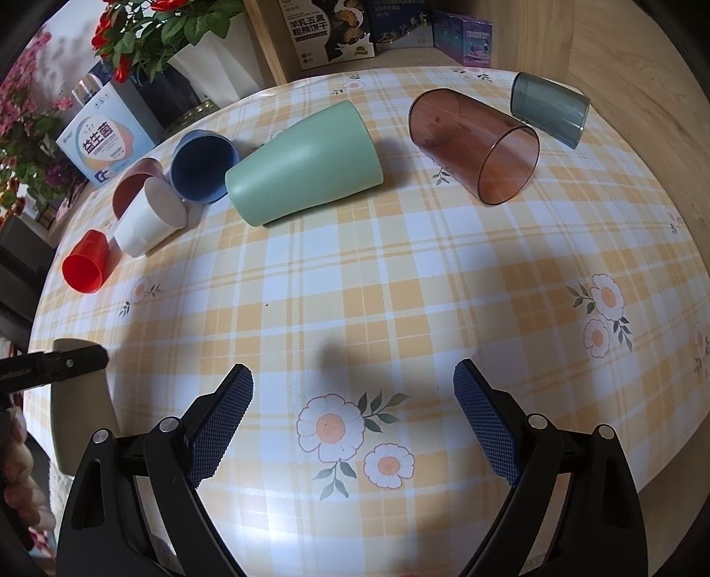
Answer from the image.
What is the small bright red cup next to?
The white cup.
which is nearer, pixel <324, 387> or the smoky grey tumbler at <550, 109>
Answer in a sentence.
That's pixel <324, 387>.
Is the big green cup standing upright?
No, it's lying on its side.
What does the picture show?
A two-jawed gripper is held over a table with a checked, flowered cover, where several cups of different colours lie on their sides, with flowers and boxes behind.
